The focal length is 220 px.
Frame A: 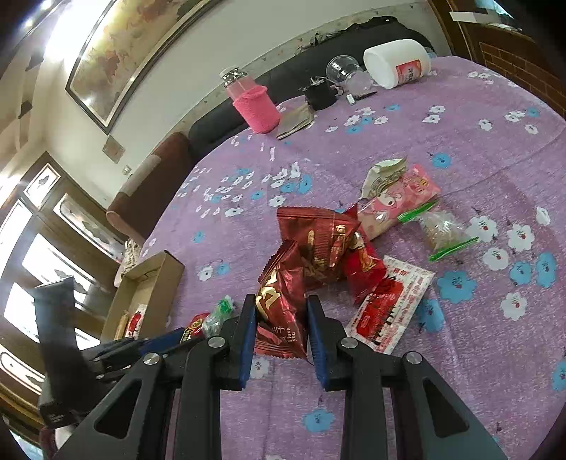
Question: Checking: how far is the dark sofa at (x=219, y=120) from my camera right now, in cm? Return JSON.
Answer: {"estimate_cm": 131.5}

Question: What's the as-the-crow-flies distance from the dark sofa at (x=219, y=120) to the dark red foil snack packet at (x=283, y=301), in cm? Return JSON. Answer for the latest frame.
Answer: {"estimate_cm": 156.8}

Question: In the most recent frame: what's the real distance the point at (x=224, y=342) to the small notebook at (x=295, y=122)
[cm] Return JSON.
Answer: {"estimate_cm": 41.0}

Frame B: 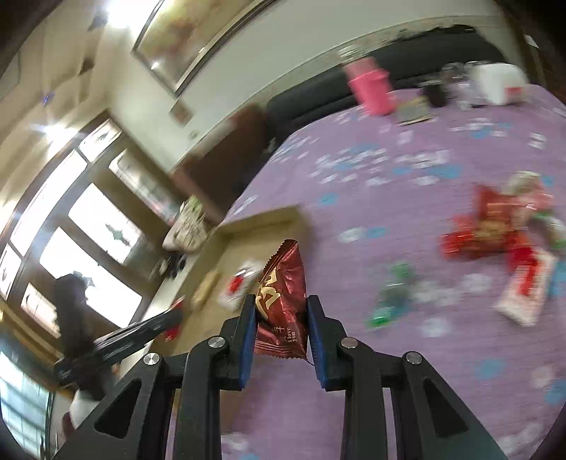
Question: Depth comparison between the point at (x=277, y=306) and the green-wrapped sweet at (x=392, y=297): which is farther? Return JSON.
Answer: {"estimate": "green-wrapped sweet at (x=392, y=297)"}

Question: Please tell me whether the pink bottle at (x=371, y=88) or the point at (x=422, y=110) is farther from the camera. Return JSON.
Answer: {"estimate": "pink bottle at (x=371, y=88)"}

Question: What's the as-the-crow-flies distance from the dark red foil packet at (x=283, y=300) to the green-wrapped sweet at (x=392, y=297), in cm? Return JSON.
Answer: {"estimate_cm": 12.2}

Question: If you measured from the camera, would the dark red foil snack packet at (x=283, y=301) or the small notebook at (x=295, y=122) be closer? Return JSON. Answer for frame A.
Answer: {"estimate": "dark red foil snack packet"}

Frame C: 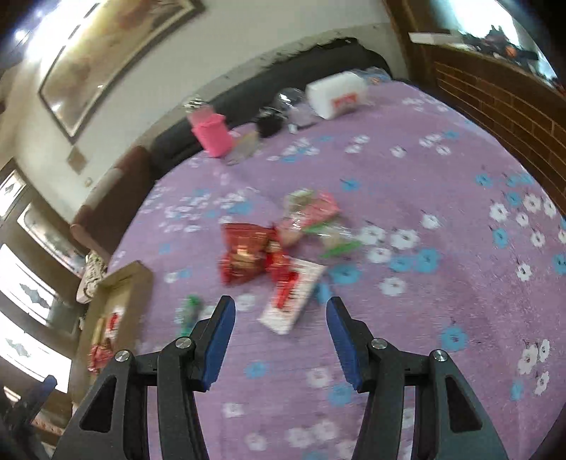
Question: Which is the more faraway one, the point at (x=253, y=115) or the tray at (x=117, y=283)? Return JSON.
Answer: {"estimate": "point at (x=253, y=115)"}

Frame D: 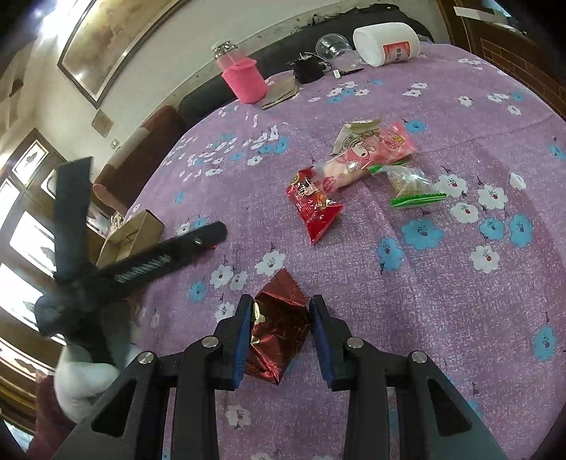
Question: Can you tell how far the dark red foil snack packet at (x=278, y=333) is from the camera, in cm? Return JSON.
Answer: {"estimate_cm": 10.5}

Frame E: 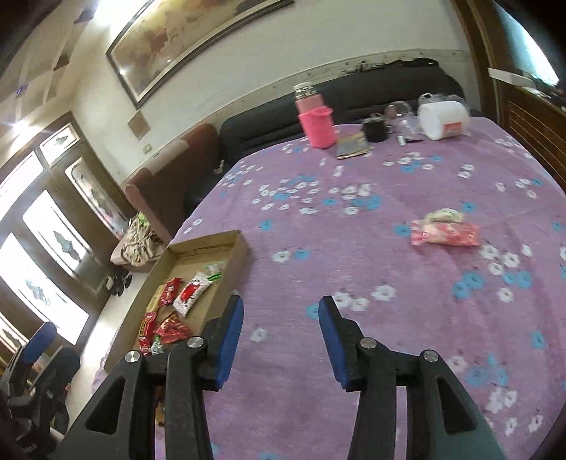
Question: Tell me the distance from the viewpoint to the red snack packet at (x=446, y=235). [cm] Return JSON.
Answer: {"estimate_cm": 19.7}

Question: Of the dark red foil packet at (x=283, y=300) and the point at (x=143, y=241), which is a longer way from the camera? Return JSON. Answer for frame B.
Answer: {"estimate": "point at (x=143, y=241)"}

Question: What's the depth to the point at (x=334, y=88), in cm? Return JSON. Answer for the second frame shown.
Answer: {"estimate_cm": 111.4}

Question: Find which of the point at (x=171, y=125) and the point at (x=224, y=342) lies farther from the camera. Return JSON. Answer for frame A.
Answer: {"estimate": "point at (x=171, y=125)"}

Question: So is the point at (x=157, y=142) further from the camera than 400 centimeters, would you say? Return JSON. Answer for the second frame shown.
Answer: {"estimate": false}

